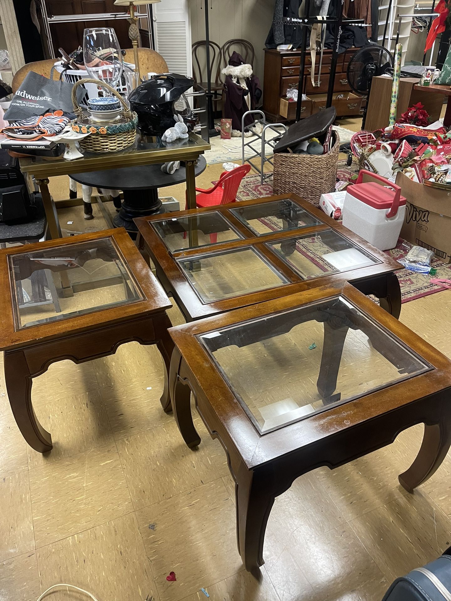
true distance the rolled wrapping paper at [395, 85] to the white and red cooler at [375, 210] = 4.0 ft
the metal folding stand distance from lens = 11.4 ft
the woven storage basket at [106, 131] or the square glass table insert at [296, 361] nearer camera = The square glass table insert
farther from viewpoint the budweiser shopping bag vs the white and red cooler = The white and red cooler
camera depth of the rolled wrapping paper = 11.8 ft
